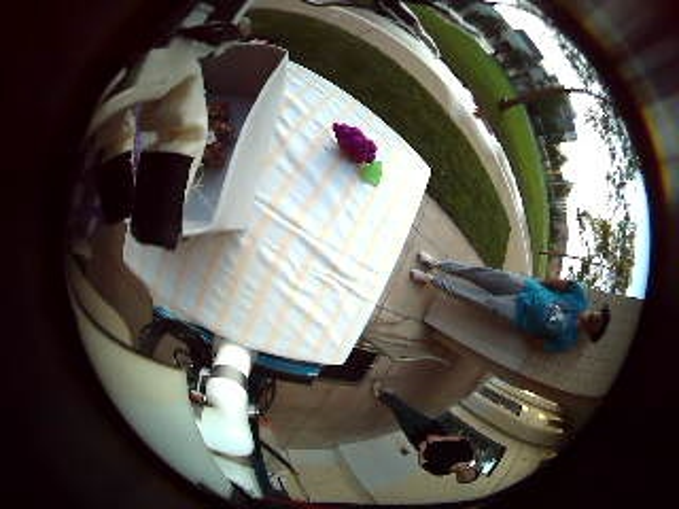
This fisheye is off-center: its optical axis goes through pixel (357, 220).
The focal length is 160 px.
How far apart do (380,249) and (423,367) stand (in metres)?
2.40

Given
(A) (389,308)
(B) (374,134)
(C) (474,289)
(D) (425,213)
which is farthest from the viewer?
(D) (425,213)

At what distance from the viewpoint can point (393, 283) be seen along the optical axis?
1.38 m

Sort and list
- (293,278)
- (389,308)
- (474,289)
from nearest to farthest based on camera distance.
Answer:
1. (293,278)
2. (474,289)
3. (389,308)

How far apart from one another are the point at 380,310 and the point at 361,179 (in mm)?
1274

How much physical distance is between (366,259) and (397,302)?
121.6 centimetres

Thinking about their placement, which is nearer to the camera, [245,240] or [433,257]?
[245,240]

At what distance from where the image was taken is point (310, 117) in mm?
340

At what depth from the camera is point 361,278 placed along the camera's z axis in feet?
1.35

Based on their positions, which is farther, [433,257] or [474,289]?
[433,257]

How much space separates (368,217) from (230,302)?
39.1cm

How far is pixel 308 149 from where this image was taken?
34.3cm

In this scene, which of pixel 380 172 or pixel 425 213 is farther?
pixel 425 213

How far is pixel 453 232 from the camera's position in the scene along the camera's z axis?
1732mm

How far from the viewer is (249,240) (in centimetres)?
29.8

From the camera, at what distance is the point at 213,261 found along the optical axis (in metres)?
0.26

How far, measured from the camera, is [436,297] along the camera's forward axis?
5.246 feet

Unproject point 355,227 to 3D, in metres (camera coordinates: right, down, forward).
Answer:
(0.003, -0.013, 0.399)

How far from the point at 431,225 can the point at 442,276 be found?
56.2 centimetres

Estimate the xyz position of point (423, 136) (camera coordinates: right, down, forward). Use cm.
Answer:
(75.2, -105.0, 147.8)

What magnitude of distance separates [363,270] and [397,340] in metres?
1.52

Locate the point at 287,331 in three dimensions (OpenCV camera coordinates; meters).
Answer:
(-0.163, 0.241, 0.333)

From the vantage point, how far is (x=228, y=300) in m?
0.28
